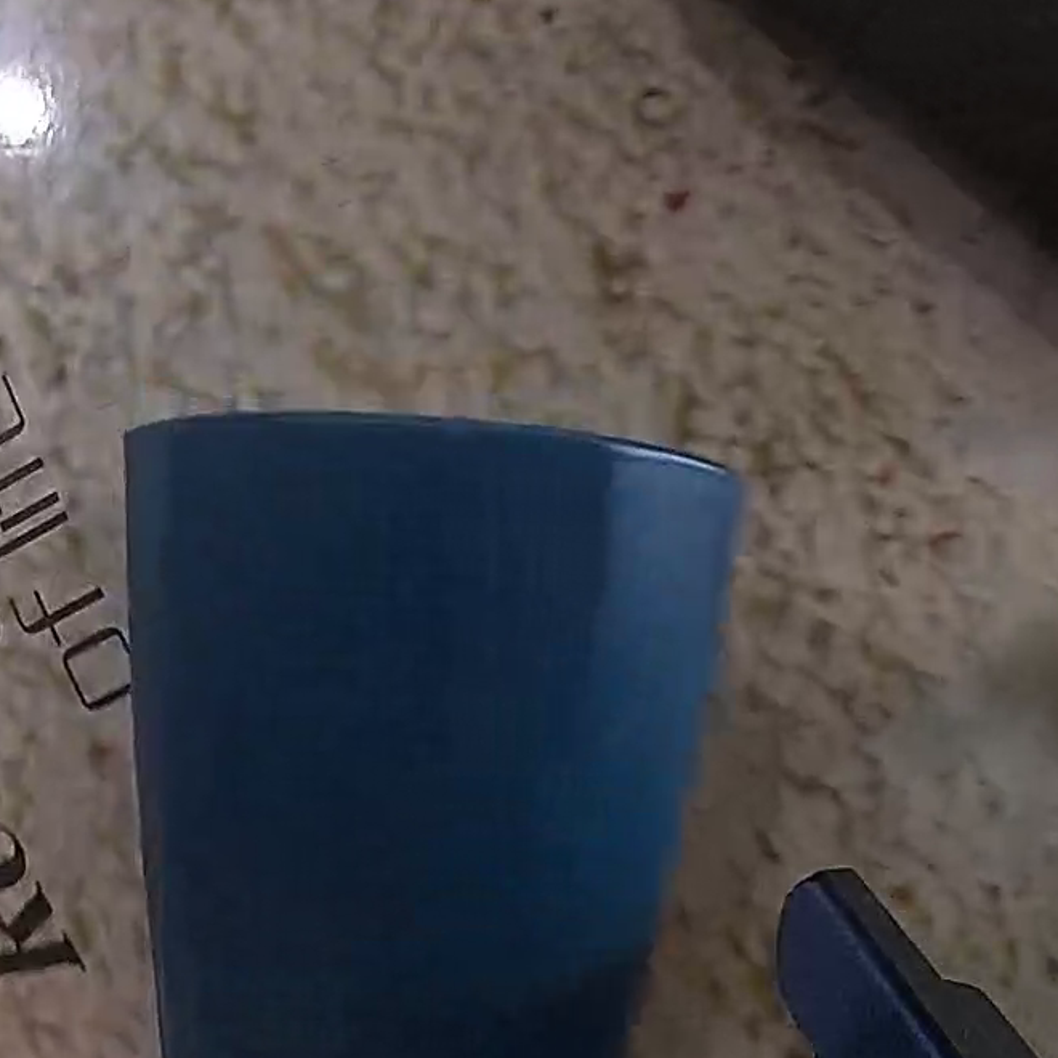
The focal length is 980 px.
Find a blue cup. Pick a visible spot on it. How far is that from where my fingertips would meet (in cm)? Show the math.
Where the fingertips would meet: pixel (381, 852), depth ≈ 13.1 cm
Blue cup: pixel (424, 654), depth ≈ 9.1 cm
Ahead = object depth - fingertip depth = 9.1 - 13.1 = -4.0 cm
Right of the fingertips ≈ 0.4 cm
Down from the fingertips ≈ -2.9 cm
Straight-line distance = √(ahead² + right² + down²) = √((-4.0)² + 0.4² + (-2.9)²) = 5.0 cm
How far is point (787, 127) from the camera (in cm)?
16.7
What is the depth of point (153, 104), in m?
0.166
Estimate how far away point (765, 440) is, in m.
0.163
